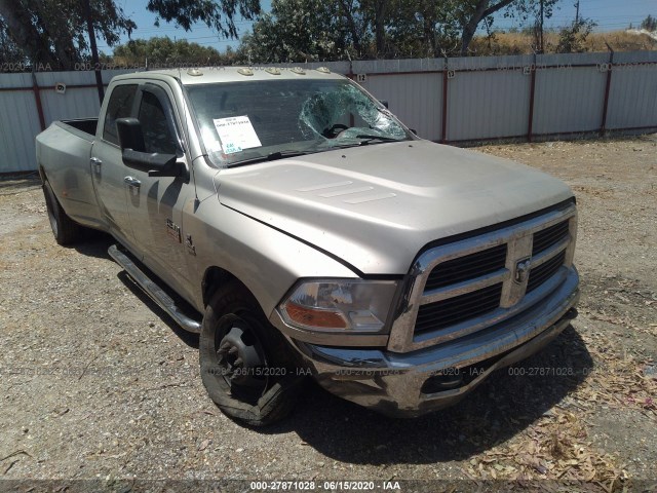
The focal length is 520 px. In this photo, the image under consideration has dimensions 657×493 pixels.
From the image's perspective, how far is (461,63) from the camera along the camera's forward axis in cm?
1366

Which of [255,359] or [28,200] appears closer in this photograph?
[255,359]

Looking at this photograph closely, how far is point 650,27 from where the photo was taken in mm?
47031

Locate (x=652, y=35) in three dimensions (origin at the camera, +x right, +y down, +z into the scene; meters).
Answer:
(25.57, -16.65, 41.31)

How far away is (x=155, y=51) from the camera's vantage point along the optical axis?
1586 inches

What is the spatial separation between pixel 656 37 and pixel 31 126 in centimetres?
4530

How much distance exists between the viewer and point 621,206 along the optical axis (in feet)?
23.8

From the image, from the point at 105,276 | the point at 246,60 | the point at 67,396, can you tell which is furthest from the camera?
the point at 246,60

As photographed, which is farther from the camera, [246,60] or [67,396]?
[246,60]

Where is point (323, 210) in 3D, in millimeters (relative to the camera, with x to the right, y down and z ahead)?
(-22, -175, 2508)

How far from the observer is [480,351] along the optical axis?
245 cm

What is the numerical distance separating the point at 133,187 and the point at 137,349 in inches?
47.3

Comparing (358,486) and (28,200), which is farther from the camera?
(28,200)

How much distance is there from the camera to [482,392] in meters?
3.14

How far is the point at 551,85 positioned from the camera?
14.3 metres

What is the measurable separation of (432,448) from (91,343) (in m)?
2.68

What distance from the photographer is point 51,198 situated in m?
6.21

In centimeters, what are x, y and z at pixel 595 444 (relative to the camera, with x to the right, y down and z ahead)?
(138, 102, 270)

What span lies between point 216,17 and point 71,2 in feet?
24.3

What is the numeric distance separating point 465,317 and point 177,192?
1.94 metres

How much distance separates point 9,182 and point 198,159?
410 inches

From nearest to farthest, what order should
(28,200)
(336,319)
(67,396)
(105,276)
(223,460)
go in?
(336,319), (223,460), (67,396), (105,276), (28,200)

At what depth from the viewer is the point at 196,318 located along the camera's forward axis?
3.96 meters
